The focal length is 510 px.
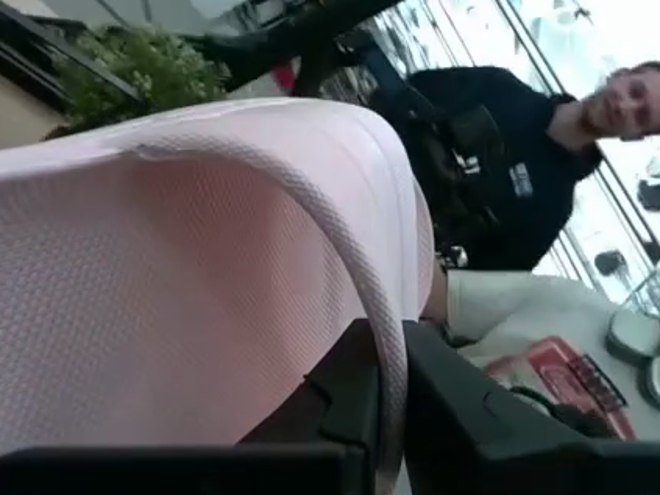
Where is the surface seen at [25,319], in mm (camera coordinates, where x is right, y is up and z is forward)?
(-65, -15, 108)

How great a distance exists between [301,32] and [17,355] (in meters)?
0.607

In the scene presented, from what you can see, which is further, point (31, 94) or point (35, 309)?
point (31, 94)

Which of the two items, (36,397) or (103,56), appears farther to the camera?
(103,56)

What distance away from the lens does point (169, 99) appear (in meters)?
0.509

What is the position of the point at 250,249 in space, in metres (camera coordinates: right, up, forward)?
(-0.022, 0.000, 0.139)

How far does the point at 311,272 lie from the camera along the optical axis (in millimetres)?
148

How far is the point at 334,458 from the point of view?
3.4 cm

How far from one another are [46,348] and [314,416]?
3.06 inches

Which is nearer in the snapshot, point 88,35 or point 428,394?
point 428,394

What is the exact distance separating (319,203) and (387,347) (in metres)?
0.026

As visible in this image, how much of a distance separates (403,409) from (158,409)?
0.251ft

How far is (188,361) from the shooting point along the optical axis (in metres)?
0.136

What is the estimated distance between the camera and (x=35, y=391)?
0.367 ft

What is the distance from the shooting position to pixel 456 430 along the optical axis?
61 millimetres

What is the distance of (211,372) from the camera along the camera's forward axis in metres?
0.139

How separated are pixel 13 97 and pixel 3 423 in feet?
1.838

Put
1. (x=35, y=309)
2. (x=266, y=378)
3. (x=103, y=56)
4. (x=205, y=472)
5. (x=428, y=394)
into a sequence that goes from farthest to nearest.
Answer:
(x=103, y=56) > (x=266, y=378) > (x=35, y=309) > (x=428, y=394) > (x=205, y=472)

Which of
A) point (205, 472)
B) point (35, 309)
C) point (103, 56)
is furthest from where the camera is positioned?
point (103, 56)

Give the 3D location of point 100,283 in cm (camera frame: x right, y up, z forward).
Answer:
(-5.3, -0.8, 11.8)

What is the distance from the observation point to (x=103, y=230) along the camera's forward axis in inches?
4.51

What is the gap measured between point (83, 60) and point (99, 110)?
1.99 inches

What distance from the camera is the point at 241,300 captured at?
14.3 centimetres
